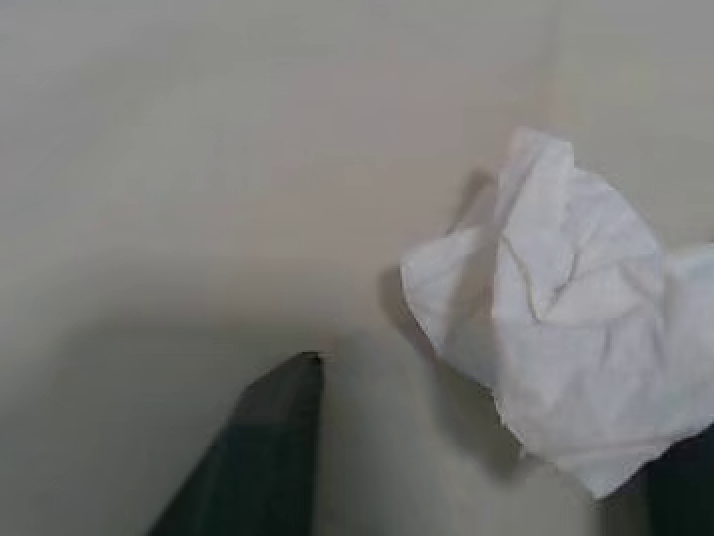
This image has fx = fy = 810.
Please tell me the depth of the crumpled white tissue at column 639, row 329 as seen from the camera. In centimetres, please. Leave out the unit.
8.1
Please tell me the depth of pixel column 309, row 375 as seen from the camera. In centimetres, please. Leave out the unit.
9.5
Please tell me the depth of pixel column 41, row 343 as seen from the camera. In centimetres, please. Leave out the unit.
10.8
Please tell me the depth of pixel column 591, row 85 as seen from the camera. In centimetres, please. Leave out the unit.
13.6
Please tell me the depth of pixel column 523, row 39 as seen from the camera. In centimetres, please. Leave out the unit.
13.9
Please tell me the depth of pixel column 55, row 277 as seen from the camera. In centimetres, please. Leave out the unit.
11.2
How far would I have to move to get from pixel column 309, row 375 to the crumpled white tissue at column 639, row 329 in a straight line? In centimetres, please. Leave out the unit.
3.8
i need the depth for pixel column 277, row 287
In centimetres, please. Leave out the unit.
11.3
